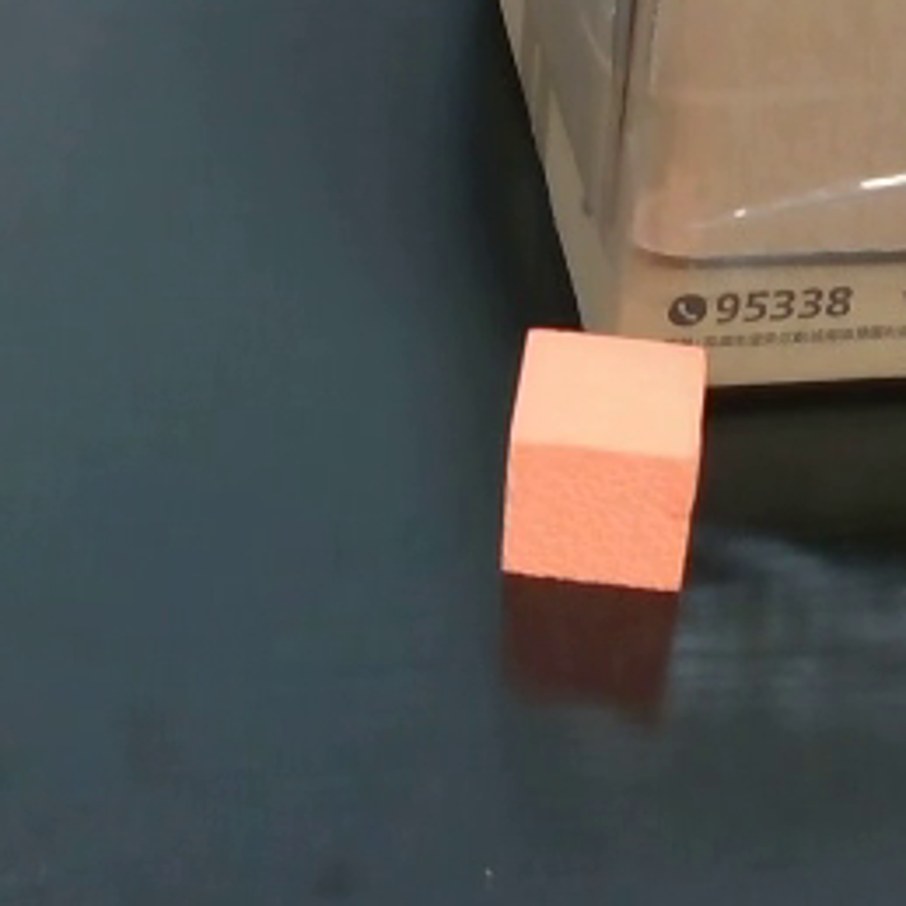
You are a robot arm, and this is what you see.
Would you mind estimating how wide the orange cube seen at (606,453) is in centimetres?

3.8

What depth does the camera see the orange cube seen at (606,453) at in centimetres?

41.4

